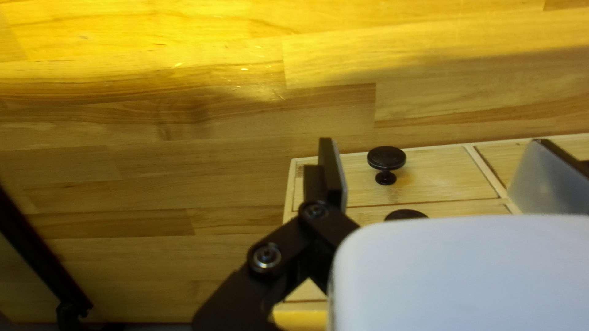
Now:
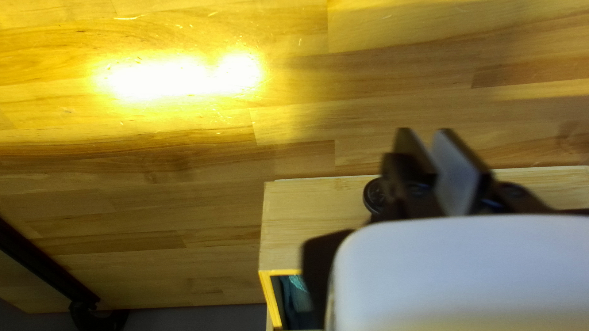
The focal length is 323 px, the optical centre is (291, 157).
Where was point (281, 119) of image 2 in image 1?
[316, 53]
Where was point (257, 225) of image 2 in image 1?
[278, 206]
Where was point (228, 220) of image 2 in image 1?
[246, 197]
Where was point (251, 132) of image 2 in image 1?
[281, 70]
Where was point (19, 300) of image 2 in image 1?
[4, 302]
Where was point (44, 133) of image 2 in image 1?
[56, 67]
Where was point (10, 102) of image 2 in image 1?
[25, 24]
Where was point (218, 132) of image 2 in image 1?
[244, 69]
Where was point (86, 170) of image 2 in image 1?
[95, 118]
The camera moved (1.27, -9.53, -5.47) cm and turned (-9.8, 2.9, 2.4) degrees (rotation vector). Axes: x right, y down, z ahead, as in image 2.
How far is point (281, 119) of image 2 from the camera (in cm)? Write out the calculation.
Match in image 1: (316, 53)
Lens distortion: small
Without the rotation = (316, 53) rotated by (9.8, -2.9, -2.4) degrees = (295, -13)
Shift in y = -13 - 119 = -132 px
Pixels from centre = -13 - 157 = -170 px
Depth = (focal length · move down - pixels from centre · move ahead) / shift = (323 · (-9.53) - (-170) · (-5.47)) / (-132) = (-3078.19 - 929.9) / (-132) = -4008.09 / (-132) = 30.4 cm
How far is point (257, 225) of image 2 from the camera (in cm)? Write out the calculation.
Match in image 1: (278, 206)
Lens distortion: small
Without the rotation = (278, 206) rotated by (9.8, -2.9, -2.4) degrees = (263, 151)
Shift in y = 151 - 225 = -74 px
Pixels from centre = 151 - 157 = -6 px
Depth = (focal length · move down - pixels from centre · move ahead) / shift = (323 · (-9.53) - (-6) · (-5.47)) / (-74) = (-3078.19 - 32.82) / (-74) = -3111.01 / (-74) = 42.0 cm
